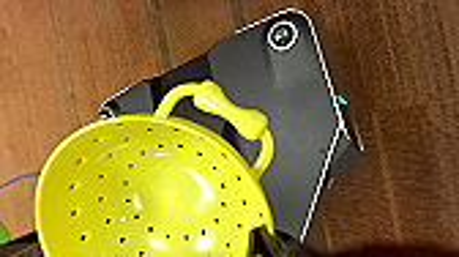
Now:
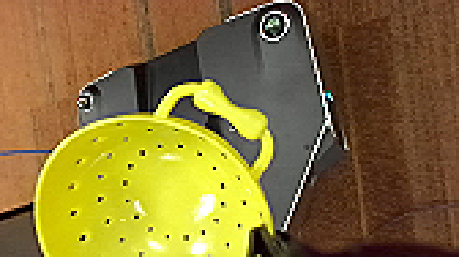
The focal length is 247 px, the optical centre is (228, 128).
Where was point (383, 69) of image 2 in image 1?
[424, 156]
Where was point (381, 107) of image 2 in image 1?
[424, 194]
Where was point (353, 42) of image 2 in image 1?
[390, 127]
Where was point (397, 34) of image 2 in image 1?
[437, 122]
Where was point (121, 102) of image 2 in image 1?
hidden
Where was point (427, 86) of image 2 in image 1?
out of view
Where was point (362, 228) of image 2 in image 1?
out of view
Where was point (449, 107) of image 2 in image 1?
out of view
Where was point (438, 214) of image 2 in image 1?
out of view
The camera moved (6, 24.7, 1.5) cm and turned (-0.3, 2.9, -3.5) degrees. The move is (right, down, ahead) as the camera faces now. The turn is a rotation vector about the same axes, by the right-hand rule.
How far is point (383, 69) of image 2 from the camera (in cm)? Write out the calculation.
In image 1: (424, 156)
Lens distortion: small
Without the rotation = (424, 156) rotated by (0.3, -2.9, 3.5) degrees = (402, 165)
Disparity in y = 165 − 69 = 96 px
Pixels from centre = 165 − 128 = 37 px
Depth = (focal length × move down − pixels from centre × move ahead) / disparity = (247 × 24.7 − 37 × 1.5) / 96 = (6100.9 − 55.5) / 96 = 6045.4 / 96 = 63.0 cm
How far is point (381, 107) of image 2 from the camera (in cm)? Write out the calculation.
In image 1: (424, 194)
Lens distortion: small
Without the rotation = (424, 194) rotated by (0.3, -2.9, 3.5) degrees = (400, 201)
Disparity in y = 201 − 107 = 94 px
Pixels from centre = 201 − 128 = 73 px
Depth = (focal length × move down − pixels from centre × move ahead) / disparity = (247 × 24.7 − 73 × 1.5) / 94 = (6100.9 − 109.5) / 94 = 5991.4 / 94 = 63.7 cm
